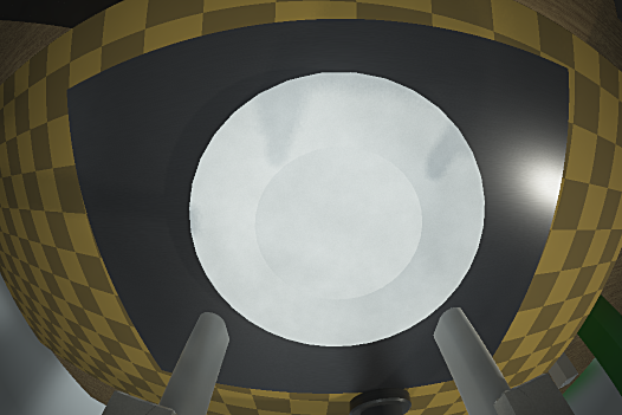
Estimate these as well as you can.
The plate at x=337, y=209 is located 10.1 centimetres from the end effector's fingertips.
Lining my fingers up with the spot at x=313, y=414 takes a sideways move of 0.6 centimetres left.
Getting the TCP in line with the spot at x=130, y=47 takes 16.1 centimetres left and 16.1 centimetres up.
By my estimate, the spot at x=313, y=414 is 31.6 centimetres from the camera.
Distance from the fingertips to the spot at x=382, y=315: 13.0 centimetres.
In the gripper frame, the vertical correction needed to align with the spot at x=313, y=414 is 32.5 centimetres down.
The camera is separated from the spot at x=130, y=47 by 14.5 centimetres.
